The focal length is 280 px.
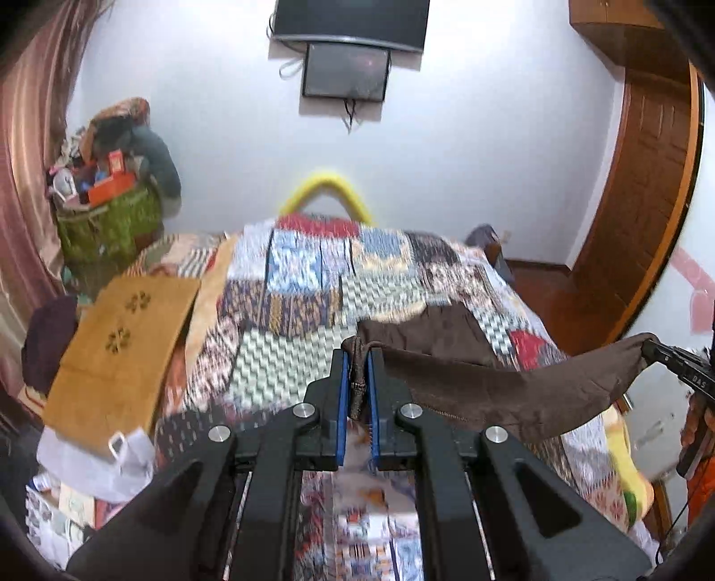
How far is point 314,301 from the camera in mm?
611

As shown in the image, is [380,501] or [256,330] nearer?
[380,501]

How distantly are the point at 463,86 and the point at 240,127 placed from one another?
120.0cm

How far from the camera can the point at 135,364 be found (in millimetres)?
409

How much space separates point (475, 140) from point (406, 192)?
0.531 metres

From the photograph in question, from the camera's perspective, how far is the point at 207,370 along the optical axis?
0.407 m

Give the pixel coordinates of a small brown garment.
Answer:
[492,380]

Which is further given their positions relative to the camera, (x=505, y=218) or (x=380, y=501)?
(x=505, y=218)

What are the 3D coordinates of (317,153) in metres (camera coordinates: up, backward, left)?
(0.697, -1.291, 0.214)

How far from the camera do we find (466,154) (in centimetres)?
136.7

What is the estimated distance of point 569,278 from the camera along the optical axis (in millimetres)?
1938

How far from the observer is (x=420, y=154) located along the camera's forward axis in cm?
135.4

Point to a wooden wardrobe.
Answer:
[639,224]

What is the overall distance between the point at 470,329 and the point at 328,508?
1.276 feet

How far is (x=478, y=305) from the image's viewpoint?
637mm

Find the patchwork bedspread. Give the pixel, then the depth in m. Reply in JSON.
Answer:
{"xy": [313, 286], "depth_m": 0.632}

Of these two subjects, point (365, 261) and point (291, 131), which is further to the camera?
point (291, 131)

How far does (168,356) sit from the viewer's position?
17.83 inches

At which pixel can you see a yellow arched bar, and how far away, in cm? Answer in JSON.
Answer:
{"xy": [326, 188], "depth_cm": 139.9}

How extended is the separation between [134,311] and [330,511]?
63.1 cm

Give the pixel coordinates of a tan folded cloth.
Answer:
(121,349)

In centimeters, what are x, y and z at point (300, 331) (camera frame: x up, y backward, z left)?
(-9.1, -55.7, 12.1)
